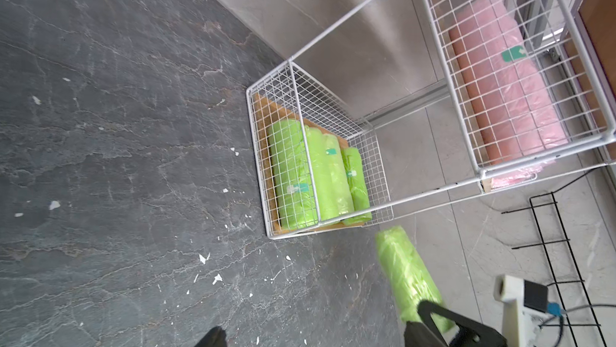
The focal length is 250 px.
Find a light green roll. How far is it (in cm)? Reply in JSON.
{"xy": [341, 190], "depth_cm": 39.6}
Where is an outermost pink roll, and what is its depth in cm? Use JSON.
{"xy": [512, 105], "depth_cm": 19.5}
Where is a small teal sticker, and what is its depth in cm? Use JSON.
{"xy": [512, 54], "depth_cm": 20.1}
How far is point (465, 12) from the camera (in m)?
0.213
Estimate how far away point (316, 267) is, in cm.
39.5
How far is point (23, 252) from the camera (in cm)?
15.0
